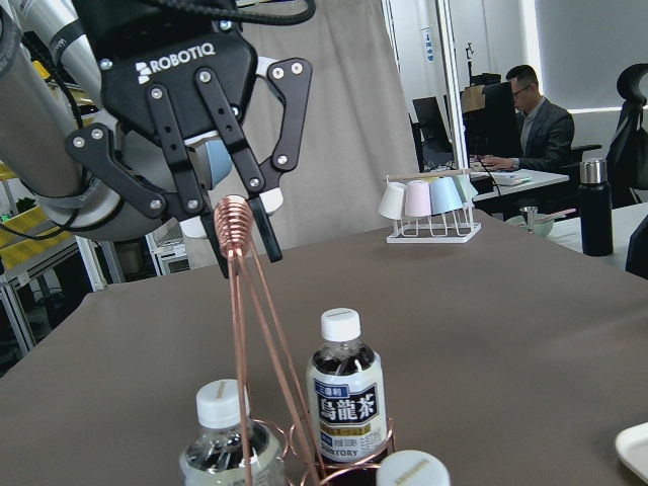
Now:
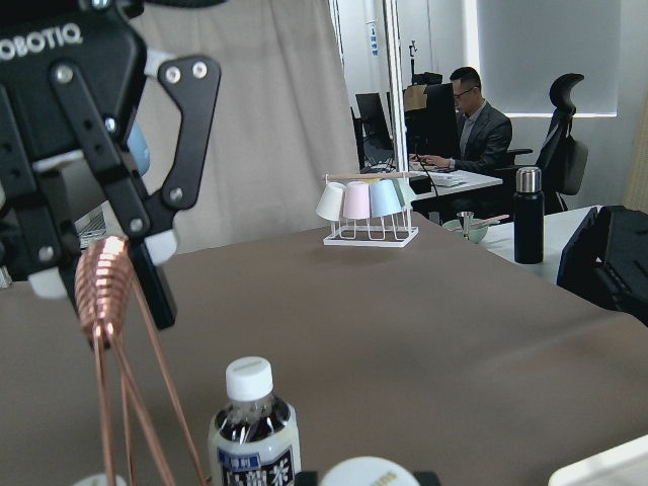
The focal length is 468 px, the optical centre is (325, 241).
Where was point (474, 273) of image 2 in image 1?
[539, 263]
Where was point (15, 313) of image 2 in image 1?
[113, 310]
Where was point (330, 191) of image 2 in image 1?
[391, 191]
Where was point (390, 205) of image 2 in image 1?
[451, 201]
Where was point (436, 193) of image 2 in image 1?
[499, 193]
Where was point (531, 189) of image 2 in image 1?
[596, 180]
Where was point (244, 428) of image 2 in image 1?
[335, 364]
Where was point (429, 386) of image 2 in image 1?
[496, 362]
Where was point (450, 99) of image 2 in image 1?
[509, 98]
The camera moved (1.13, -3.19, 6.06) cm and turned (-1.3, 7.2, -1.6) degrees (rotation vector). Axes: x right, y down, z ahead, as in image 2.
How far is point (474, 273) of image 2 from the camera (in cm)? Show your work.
Match in image 1: (539, 263)
Lens distortion: small
Corrected for the turn = (539, 263) rotated by (1.3, -7.2, 1.6) degrees = (471, 256)
Disparity in y = 256 - 273 = -17 px
Pixels from centre = 256 - 241 = 15 px
Depth = (focal length * move down - pixels from centre * move ahead) / disparity = (468 * (-3.19) - 15 * 6.06) / (-17) = (-1492.92 - 90.9) / (-17) = -1583.82 / (-17) = 93.2 cm
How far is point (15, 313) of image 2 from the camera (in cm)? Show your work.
Match in image 1: (113, 310)
Lens distortion: small
Corrected for the turn = (113, 310) rotated by (1.3, -7.2, 1.6) degrees = (36, 296)
Disparity in x = 36 - 15 = 21 px
Pixels from centre = 36 - 325 = -289 px
Depth = (focal length * move right - pixels from centre * move ahead) / disparity = (468 * 1.13 - (-289) * 6.06) / 21 = (528.84 - (-1751.34)) / 21 = 2280.18 / 21 = 108.6 cm
